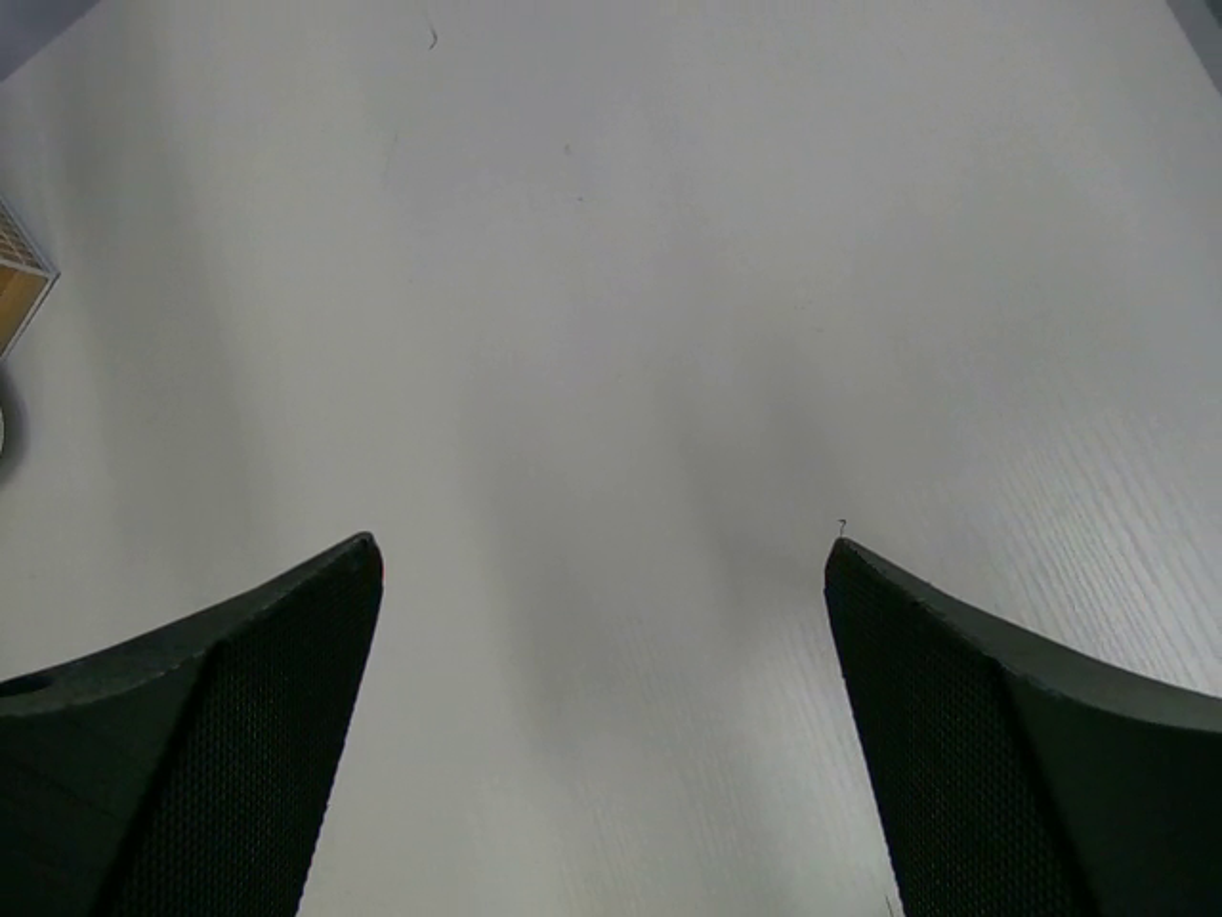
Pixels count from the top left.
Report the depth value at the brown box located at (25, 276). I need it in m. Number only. 0.509
